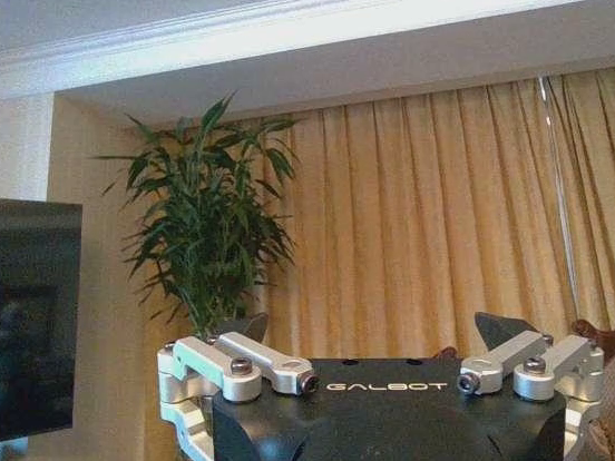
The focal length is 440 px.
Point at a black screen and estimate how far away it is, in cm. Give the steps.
Pixel: (31, 315)
Opposite edges: (37, 202), (37, 433)
Span in pixels = 433 - 202 = 231 px
True span ≈ 93.6 cm
Distance from the camera = focal length · true span / span in pixels = 440 · 93.6 / 231 = 178.3 cm
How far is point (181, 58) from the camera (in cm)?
208.6
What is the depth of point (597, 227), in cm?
237.5
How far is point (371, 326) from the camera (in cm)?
247.4
